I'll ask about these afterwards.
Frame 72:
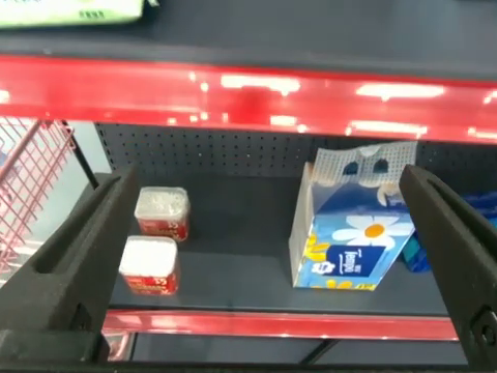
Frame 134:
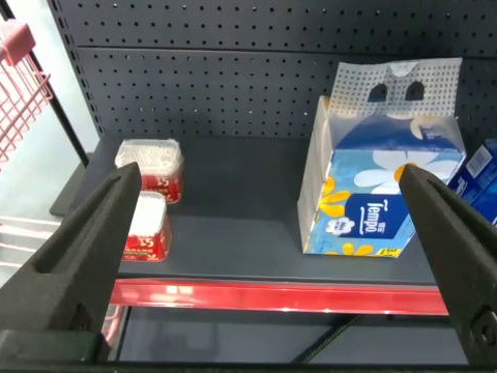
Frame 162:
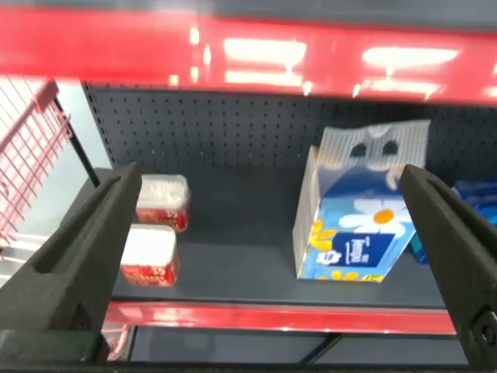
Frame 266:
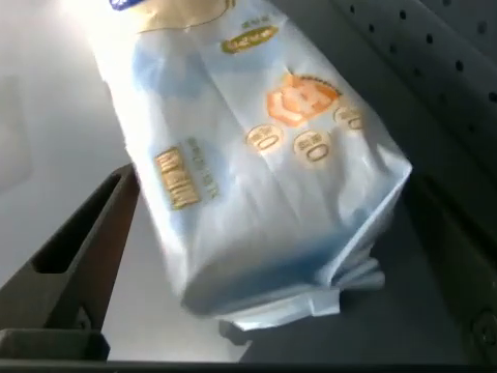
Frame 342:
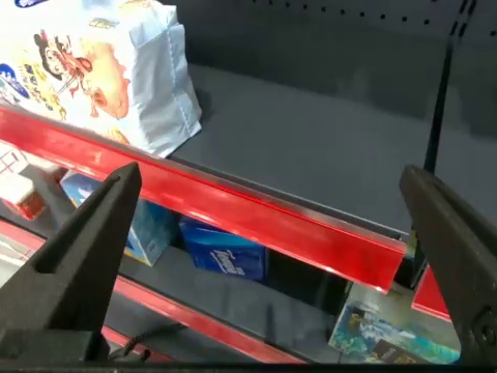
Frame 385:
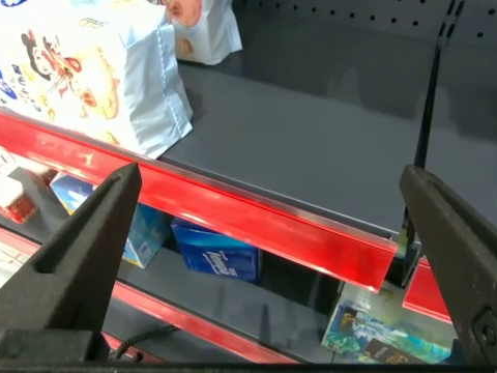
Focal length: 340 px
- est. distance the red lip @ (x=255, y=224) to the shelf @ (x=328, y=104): 146 mm
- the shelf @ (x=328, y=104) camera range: 332 mm
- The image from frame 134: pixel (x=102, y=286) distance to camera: 92 mm
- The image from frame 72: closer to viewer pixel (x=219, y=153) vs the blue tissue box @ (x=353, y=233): the blue tissue box @ (x=353, y=233)
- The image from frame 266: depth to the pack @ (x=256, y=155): 89 mm
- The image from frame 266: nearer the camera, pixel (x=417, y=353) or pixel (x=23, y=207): pixel (x=417, y=353)
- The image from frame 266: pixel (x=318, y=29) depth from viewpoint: 254 mm
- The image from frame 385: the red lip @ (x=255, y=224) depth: 271 mm
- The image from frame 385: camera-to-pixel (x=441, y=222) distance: 99 mm
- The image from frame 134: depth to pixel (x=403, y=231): 432 mm
